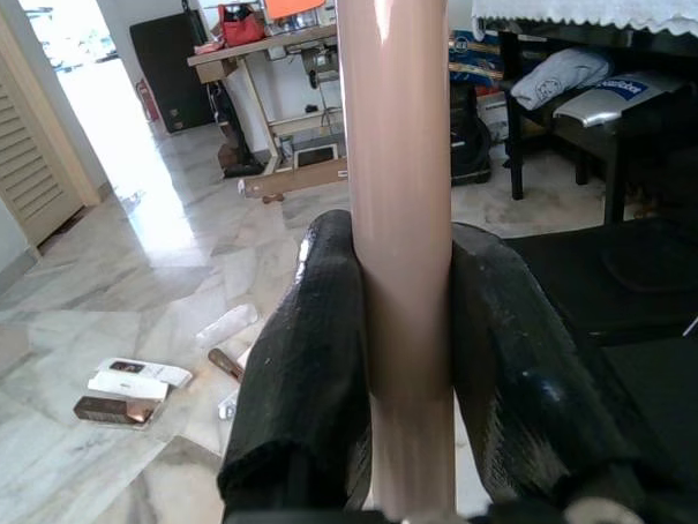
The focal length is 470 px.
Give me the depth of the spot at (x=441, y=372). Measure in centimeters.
8.2 centimeters
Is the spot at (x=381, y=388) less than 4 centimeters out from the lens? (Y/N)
N
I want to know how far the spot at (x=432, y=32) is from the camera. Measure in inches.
2.8 inches
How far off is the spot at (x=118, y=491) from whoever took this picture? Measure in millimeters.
1023 millimeters
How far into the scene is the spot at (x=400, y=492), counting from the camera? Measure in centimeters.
9.1 centimeters
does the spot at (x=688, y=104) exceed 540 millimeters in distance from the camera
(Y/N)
Y
